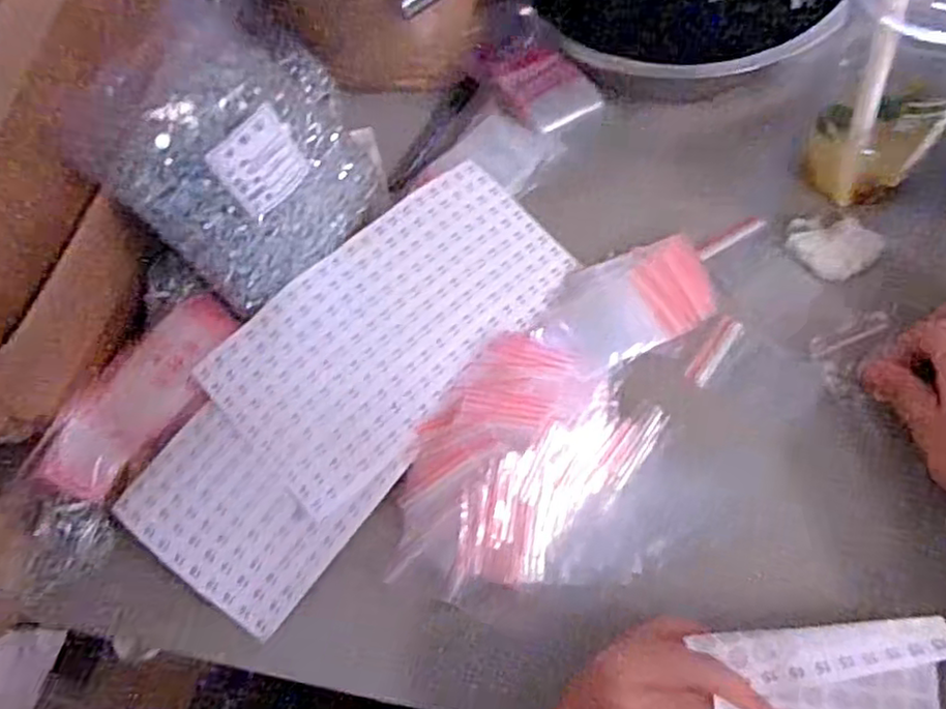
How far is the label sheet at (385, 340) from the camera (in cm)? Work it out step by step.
Opposite edges: (260, 457), (529, 213)
Physical size ≈ 22.6 cm
Size in the image = √((529 - 260)² + (457 - 213)²) = 363 px
Focal length ≈ 700 px
Distance from the camera = focal length × physical size / size in the image = 700 × 22.6 / 363 = 43.6 cm
